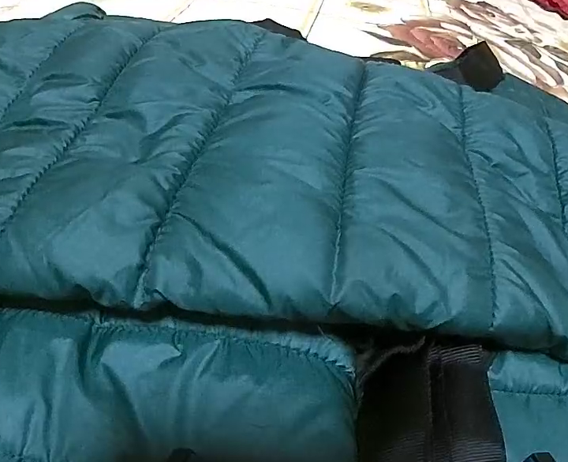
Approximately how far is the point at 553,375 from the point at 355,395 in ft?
0.232

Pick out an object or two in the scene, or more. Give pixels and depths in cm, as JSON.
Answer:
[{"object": "jacket", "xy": [249, 202], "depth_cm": 14.2}]

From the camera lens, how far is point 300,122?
0.172 metres

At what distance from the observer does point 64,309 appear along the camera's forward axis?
5.26 inches

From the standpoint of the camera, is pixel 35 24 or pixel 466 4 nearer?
pixel 35 24

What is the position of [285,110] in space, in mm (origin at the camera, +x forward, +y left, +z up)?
(177, 1, 45)

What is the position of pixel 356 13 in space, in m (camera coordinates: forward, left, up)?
(0.427, -0.059, 0.209)

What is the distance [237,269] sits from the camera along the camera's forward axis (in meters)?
0.128

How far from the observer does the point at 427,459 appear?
0.103 m

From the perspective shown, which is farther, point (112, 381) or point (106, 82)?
point (106, 82)

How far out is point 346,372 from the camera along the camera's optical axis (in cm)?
13.6

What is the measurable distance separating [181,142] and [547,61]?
0.447 meters

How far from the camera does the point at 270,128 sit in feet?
0.553

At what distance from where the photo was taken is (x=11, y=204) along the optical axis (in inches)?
5.40

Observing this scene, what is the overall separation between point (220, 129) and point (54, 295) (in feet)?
0.258

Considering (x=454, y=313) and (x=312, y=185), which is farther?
(x=312, y=185)

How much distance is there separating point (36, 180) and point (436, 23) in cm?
42.5

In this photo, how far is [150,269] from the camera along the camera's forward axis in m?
0.128
